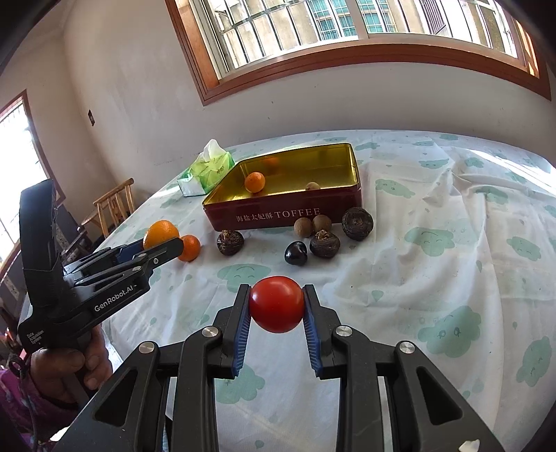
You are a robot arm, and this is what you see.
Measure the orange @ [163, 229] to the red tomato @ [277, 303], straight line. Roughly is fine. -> 15 cm
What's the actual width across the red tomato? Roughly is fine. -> 3 cm
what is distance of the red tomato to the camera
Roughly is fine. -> 10 cm
